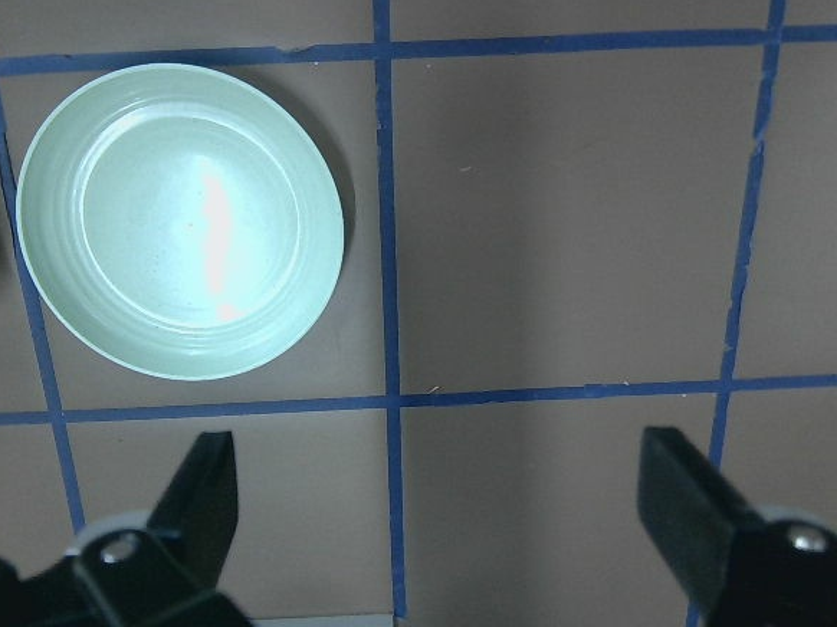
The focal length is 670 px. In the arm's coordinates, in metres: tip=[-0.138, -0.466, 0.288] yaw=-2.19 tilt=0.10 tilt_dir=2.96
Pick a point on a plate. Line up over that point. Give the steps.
Plate: at (180, 227)
Spot straight below the gripper: (396, 209)
Gap right in the image ~ -0.140 m
Gap up in the image ~ -0.007 m
Image right, in the arm's axes = (cos(yaw), sin(yaw)) = (cos(-2.19), sin(-2.19)) = (-0.580, -0.814)
Image up, in the arm's axes = (-sin(yaw), cos(yaw)) = (0.814, -0.580)
Move = gap right * image right + gap up * image up = -0.140 * (-0.580, -0.814) + (-0.007) * (0.814, -0.580) = (0.076, 0.118) m
Target = tip + move = (-0.138, -0.466) + (0.076, 0.118) = (-0.062, -0.348) m
Distance to move = sqrt(0.076**2 + 0.118**2) = 0.140 m
Lined up before moving (within 0.02 m)? 0.140 >= 0.02, so no
